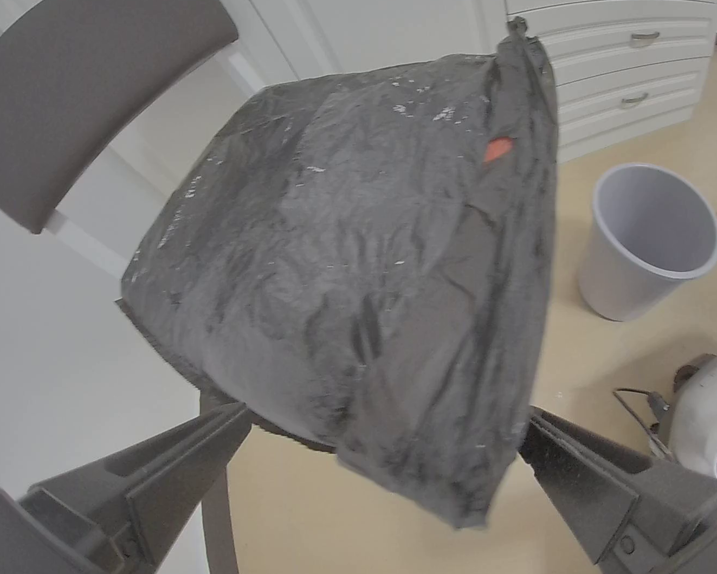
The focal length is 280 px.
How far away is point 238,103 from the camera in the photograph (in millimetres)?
404

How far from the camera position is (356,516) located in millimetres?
496

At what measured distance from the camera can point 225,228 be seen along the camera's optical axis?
9.82 inches

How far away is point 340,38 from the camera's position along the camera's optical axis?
36.5 centimetres

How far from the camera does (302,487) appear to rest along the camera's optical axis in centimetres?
57.1

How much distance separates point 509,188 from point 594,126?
2.552 ft

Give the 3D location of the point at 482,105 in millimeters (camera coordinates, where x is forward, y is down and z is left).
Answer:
(181, -143, -96)

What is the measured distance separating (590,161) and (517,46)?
700 mm

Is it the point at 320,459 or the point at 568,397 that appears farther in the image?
the point at 320,459

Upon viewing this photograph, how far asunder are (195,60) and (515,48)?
0.388 metres

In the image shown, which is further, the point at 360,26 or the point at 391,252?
the point at 360,26

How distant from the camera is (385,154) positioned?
0.190 meters

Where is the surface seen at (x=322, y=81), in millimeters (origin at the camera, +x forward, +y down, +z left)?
(312, -267, 51)

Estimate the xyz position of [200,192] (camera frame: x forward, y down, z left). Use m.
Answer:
(0.288, -0.106, 0.183)

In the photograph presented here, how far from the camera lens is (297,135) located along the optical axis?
0.256 meters

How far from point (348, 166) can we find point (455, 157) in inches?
3.00

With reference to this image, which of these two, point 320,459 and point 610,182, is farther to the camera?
point 320,459

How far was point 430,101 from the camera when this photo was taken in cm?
20.3

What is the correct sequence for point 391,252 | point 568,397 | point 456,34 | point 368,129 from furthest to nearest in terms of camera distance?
point 568,397 > point 456,34 > point 368,129 > point 391,252

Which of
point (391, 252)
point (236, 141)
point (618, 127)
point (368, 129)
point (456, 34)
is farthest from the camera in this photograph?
point (618, 127)

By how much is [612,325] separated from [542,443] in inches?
23.28

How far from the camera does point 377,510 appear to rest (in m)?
0.485

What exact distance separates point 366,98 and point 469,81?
0.097 m
